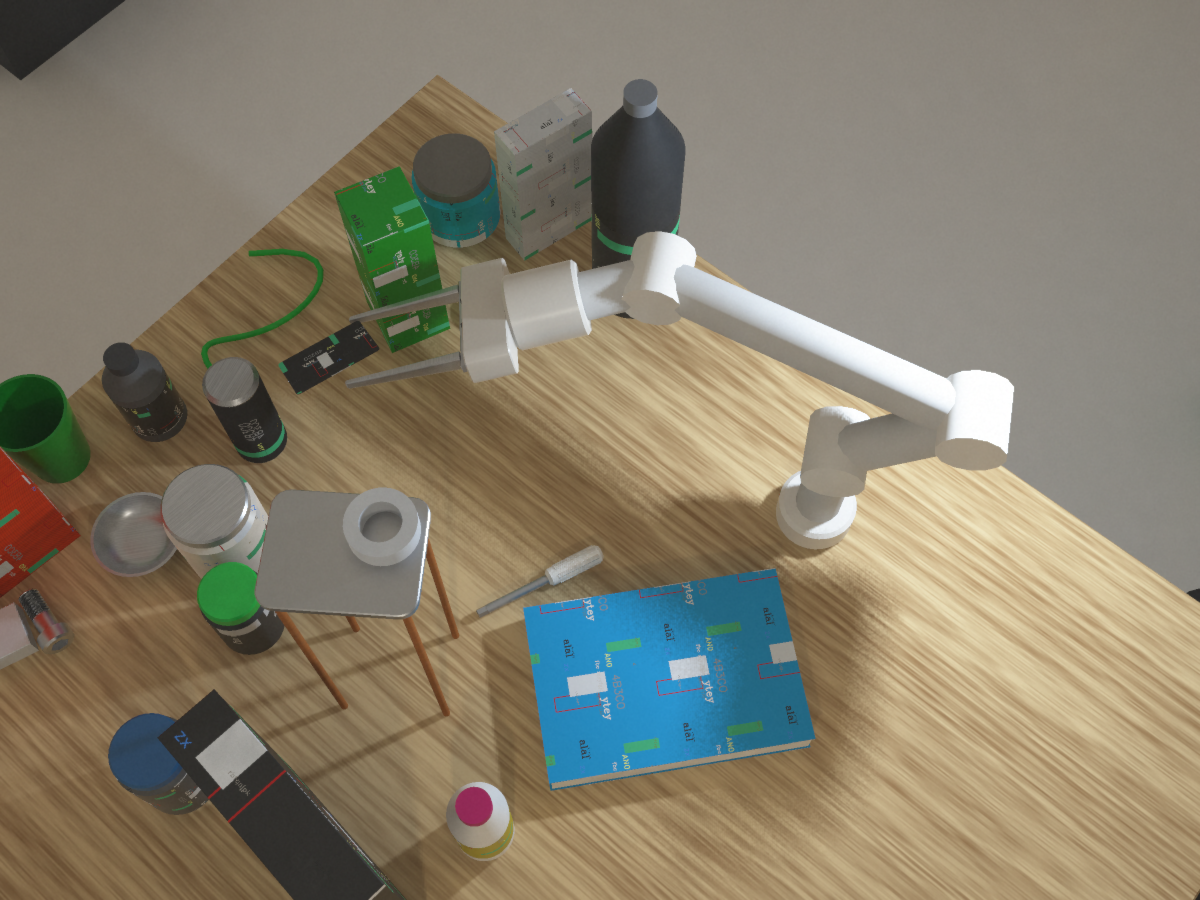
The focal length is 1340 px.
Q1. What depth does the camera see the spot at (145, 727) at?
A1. About 1.13m

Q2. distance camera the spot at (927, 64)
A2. About 2.64m

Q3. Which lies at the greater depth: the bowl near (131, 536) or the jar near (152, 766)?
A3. The bowl

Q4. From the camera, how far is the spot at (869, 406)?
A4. About 1.39m

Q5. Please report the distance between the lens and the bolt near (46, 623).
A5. About 1.27m

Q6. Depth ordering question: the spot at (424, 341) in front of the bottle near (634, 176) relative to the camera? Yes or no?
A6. No

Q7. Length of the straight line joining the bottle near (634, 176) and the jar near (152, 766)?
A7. About 0.66m

